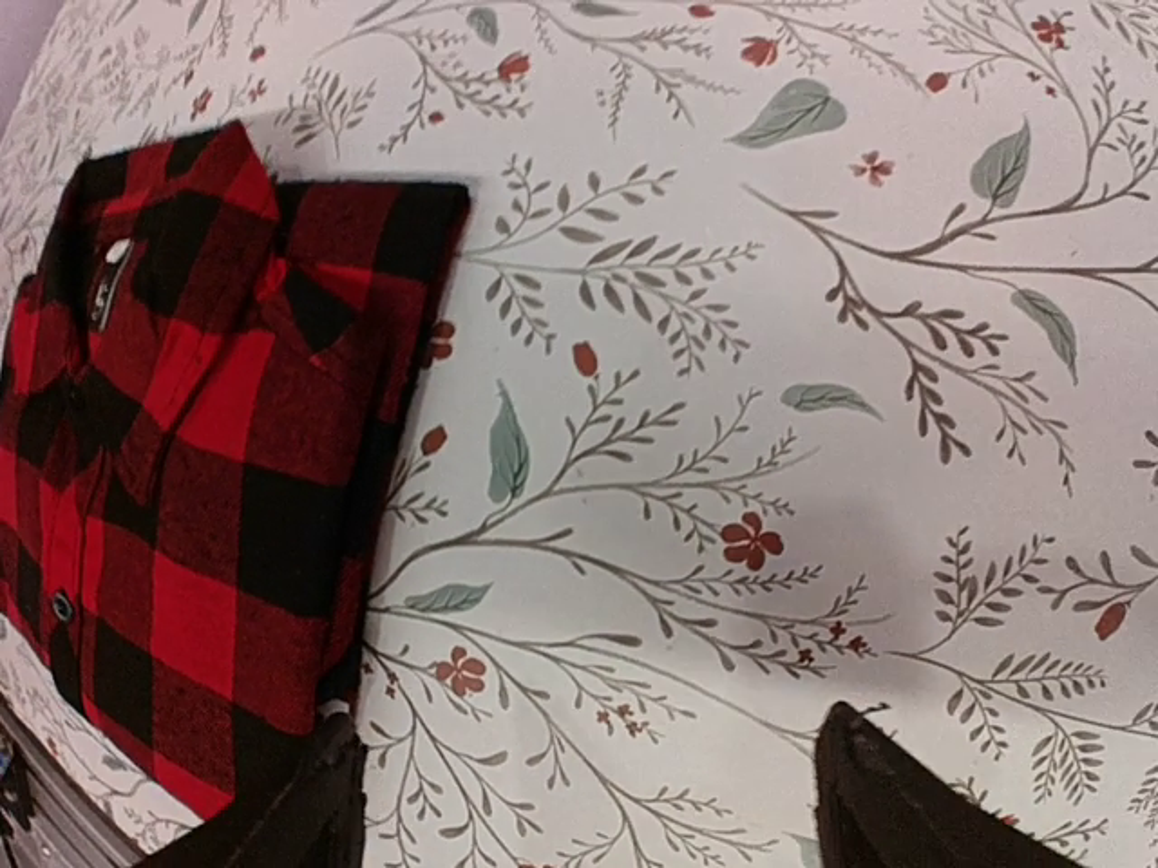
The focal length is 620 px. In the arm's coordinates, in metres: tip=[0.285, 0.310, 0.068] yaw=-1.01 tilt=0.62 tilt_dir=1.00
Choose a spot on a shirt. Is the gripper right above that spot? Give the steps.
Shirt: pixel (210, 348)
Spot straight below the gripper: (656, 660)
Offset right in the image ≈ -0.125 m
Offset up in the image ≈ 0.088 m
Image right, in the arm's axes = (cos(yaw), sin(yaw)) = (cos(-1.01), sin(-1.01)) = (0.532, -0.847)
Image up, in the arm's axes = (-sin(yaw), cos(yaw)) = (0.847, 0.532)
Move = offset right · image right + offset up · image up = -0.125 · (0.532, -0.847) + 0.088 · (0.847, 0.532) = (0.008, 0.153) m
Target = tip + move = (0.285, 0.310) + (0.008, 0.153) = (0.293, 0.463) m
Distance to move = √(0.008² + 0.153²) = 0.153 m
Lined up (within 0.02 m)? 0.153 ≥ 0.02, so no
